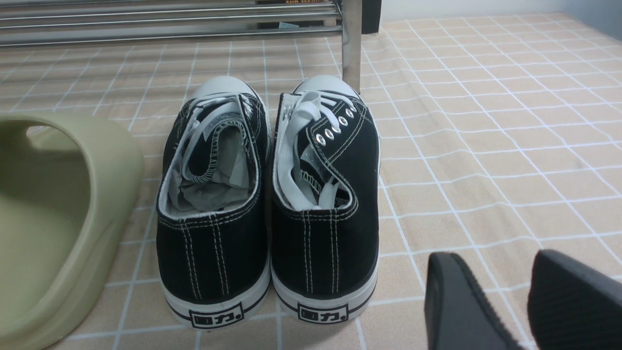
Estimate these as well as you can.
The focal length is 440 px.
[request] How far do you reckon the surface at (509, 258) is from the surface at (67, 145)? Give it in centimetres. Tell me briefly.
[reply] Estimated: 43.9 centimeters.
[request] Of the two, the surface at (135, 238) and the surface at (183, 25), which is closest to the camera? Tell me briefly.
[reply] The surface at (135, 238) sits closer.
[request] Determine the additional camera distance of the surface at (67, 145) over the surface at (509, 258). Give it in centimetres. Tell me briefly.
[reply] My estimate is 8.4 centimeters.
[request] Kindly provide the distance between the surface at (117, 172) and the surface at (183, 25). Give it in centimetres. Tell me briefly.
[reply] Straight line: 48.7 centimeters.
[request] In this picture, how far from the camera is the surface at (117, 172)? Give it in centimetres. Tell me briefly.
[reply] The camera is 36.2 centimeters from the surface at (117, 172).
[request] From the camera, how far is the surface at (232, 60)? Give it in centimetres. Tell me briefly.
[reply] The surface at (232, 60) sits about 76.9 centimeters away.
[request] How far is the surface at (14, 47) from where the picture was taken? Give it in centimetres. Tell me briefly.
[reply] Estimated at 82.0 centimeters.
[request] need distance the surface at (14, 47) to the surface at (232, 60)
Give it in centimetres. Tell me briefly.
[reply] Roughly 42.1 centimeters.
